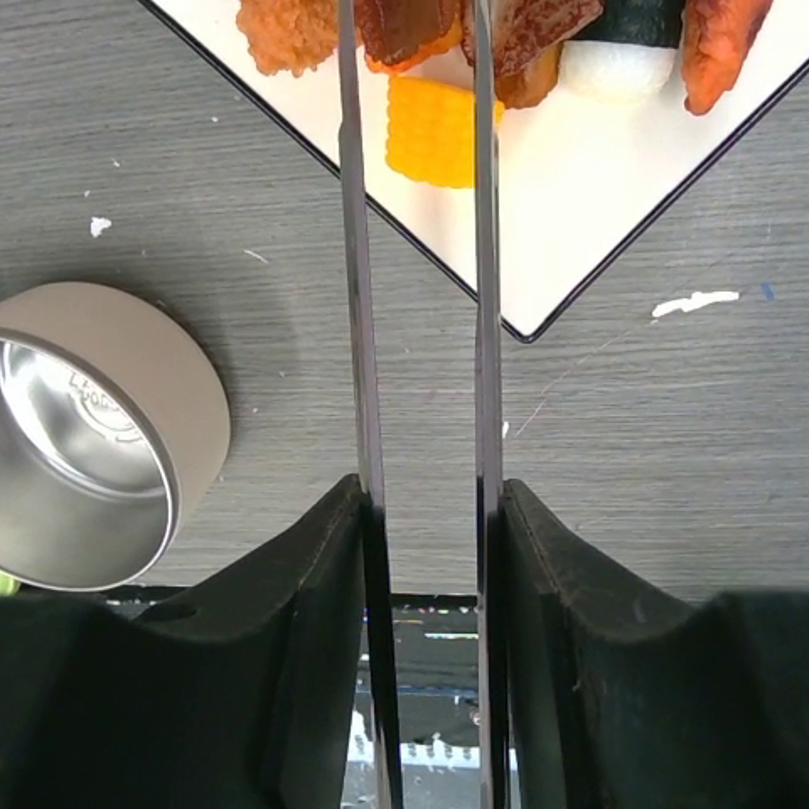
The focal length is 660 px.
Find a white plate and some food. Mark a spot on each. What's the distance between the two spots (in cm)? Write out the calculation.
White plate: at (592, 169), depth ≈ 21.6 cm
Food: at (617, 59), depth ≈ 18.0 cm
Gap across the image ≈ 1.7 cm
Depth gap = 21.6 - 18.0 = 3.6 cm
Total distance = √(gap across the image² + depth gap²) = √(1.7² + 3.6²) = 4.0 cm
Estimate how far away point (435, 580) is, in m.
0.33
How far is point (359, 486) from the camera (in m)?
0.14
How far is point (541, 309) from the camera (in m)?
0.23
